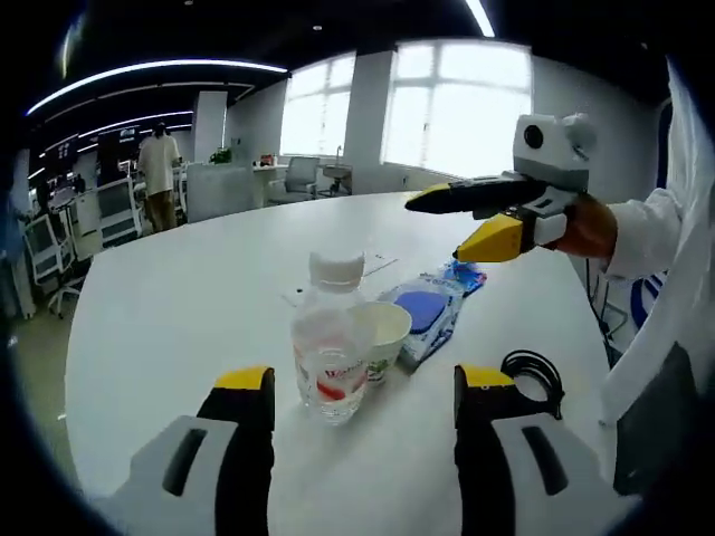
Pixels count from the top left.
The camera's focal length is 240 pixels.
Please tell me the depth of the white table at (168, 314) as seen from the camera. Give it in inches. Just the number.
10.9
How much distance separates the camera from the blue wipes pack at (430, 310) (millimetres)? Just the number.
358
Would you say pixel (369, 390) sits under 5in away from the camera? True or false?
False
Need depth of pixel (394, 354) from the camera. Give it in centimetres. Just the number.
22.2
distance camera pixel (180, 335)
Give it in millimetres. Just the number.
250
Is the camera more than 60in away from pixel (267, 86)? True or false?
True
